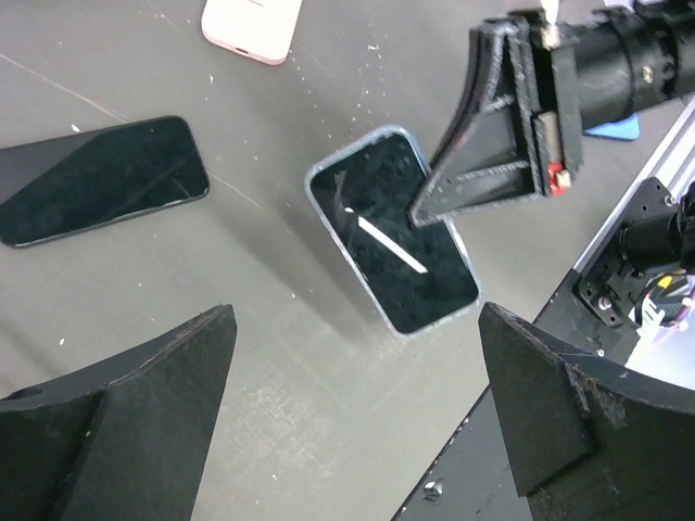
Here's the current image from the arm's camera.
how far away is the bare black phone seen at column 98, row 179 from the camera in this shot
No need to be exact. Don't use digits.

Thirty-two centimetres.

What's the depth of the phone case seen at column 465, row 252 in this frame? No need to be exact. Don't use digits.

Thirty centimetres.

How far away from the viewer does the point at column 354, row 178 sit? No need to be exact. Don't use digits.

Twenty-seven centimetres.

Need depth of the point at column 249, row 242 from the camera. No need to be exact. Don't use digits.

Thirty-five centimetres.

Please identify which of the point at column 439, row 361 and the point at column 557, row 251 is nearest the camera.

The point at column 439, row 361.

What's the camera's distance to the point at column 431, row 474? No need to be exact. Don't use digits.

Thirty-seven centimetres.

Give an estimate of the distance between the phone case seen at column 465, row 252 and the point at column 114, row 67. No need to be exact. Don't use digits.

Thirty-one centimetres.

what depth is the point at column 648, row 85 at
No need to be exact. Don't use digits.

Twenty-three centimetres.

